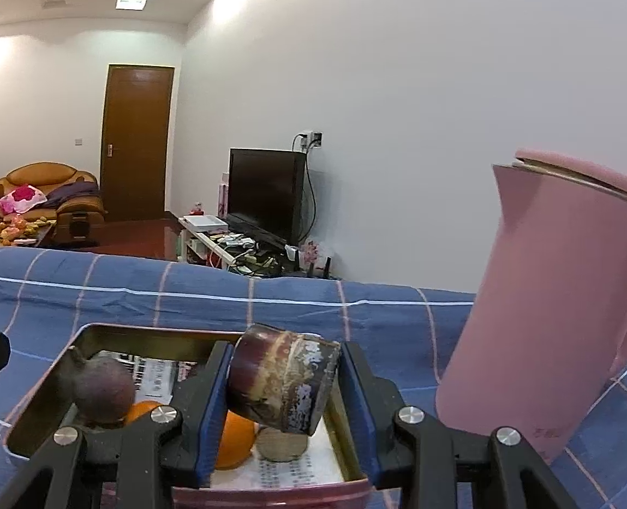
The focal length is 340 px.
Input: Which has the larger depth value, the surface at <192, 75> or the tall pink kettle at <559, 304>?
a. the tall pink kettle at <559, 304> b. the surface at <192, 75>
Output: b
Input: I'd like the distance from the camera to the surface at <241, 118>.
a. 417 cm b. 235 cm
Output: b
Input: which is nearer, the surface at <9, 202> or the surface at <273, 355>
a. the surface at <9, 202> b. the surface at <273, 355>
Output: b
